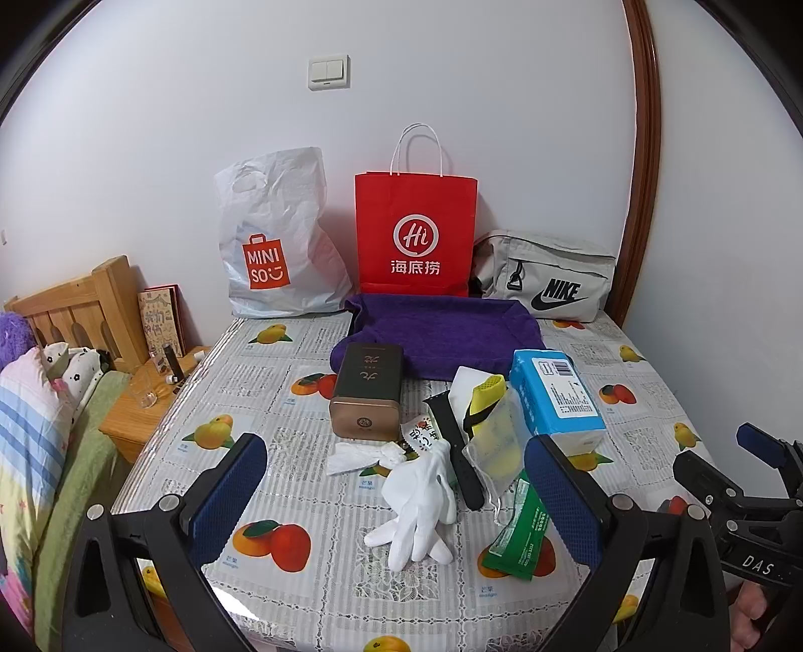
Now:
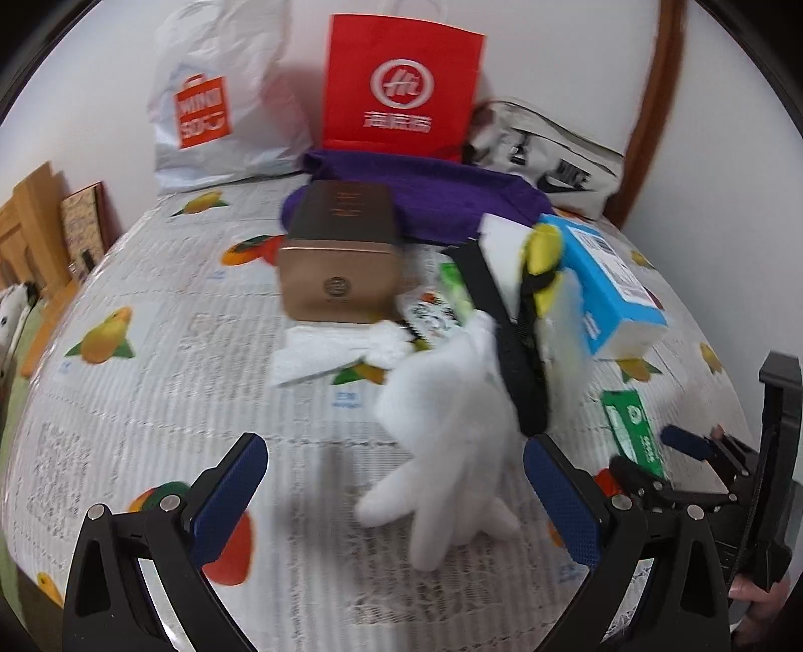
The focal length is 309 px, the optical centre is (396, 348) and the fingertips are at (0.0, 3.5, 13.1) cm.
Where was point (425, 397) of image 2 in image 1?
[402, 486]
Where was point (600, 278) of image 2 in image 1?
[544, 401]
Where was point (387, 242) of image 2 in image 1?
[391, 399]
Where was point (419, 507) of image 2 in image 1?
[393, 539]
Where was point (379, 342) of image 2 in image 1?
[386, 455]
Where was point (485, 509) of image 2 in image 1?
[430, 544]
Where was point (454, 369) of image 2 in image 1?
[416, 474]
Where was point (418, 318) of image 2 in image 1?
[414, 438]
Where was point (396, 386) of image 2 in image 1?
[392, 480]
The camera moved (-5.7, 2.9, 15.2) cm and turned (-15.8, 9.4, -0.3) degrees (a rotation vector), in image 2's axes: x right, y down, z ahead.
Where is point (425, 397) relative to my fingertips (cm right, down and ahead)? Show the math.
Match in image 1: (402, 486)
Lens distortion: small
Corrected for the turn = (402, 486) rotated by (15.8, -9.4, 0.3) degrees = (352, 393)
Shift in x = 352 - 425 = -73 px
Pixels from centre = 352 - 396 = -44 px
Depth = (focal length * move right - pixels from centre * move ahead) / shift = (309 * (-5.7) - (-44) * 15.2) / (-73) = (-1761.3 - (-668.8)) / (-73) = -1092.5 / (-73) = 15.0 cm
Right of the camera = (x - centre x) * depth / focal length = (425 - 396) * 15.0 / 309 = 1.4 cm
Down from the camera = (y - centre y) * depth / focal length = (397 - 348) * 15.0 / 309 = 2.4 cm
From the fingertips = (right, down, depth) - fingertips = (1.4, 2.4, 15.0) - (0.0, 3.5, 13.1) = (1.4, -1.1, 1.9) cm
Between the fingers? no
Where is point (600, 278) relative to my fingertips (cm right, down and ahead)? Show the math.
Match in image 1: (544, 401)
Lens distortion: too large to triangulate
Depth by eye ~ 22.2 cm
Right of the camera ~ 17.8 cm
Down from the camera ~ -6.2 cm
From the fingertips = (right, down, depth) - fingertips = (17.8, -6.2, 22.2) - (0.0, 3.5, 13.1) = (17.8, -9.7, 9.1) cm
Between the fingers? no
